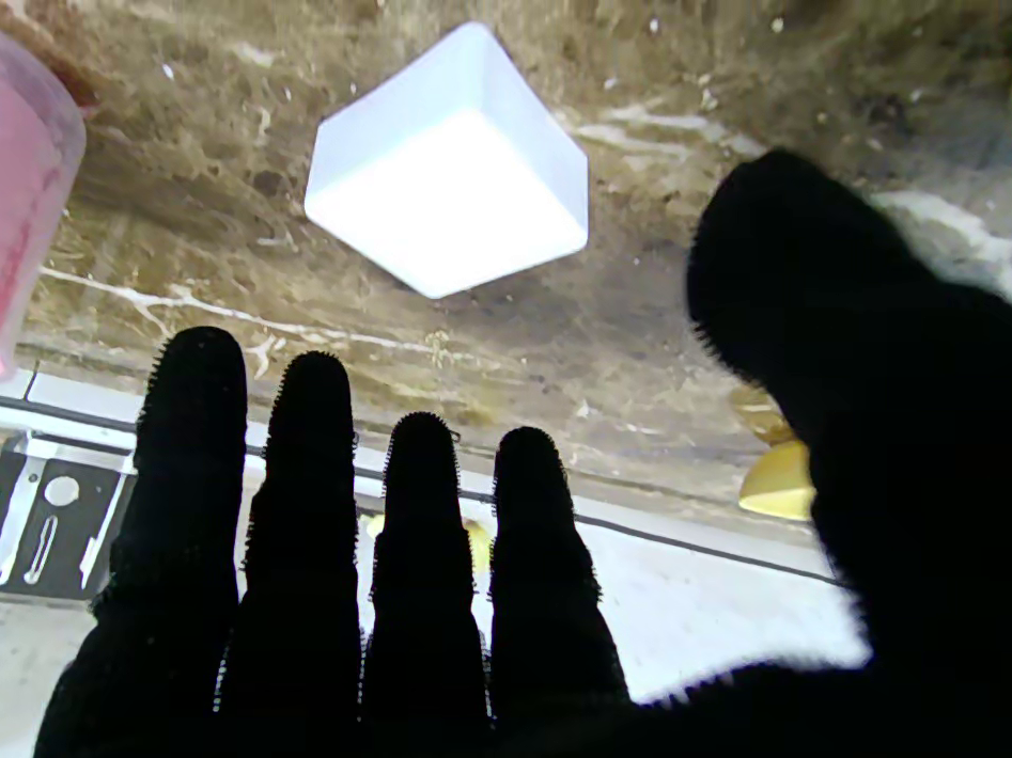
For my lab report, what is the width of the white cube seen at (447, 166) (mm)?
64 millimetres.
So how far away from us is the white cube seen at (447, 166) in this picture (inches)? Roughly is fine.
5 inches.
